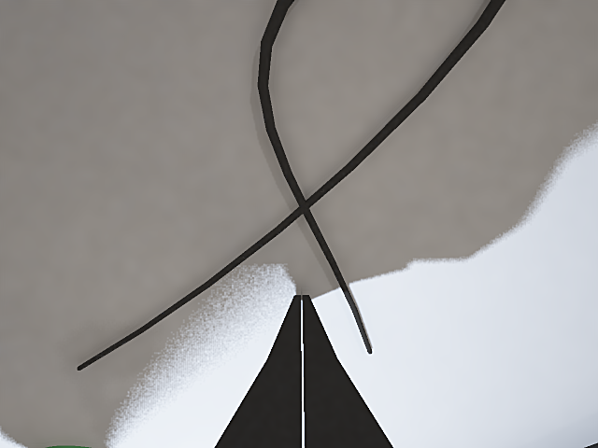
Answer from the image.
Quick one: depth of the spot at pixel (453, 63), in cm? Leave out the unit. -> 7.3
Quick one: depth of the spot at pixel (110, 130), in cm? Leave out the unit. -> 8.5
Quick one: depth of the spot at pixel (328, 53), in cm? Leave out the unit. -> 7.4
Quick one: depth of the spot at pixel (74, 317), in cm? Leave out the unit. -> 14.6
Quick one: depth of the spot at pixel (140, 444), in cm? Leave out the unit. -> 29.1
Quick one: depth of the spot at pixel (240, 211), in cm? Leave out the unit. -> 10.6
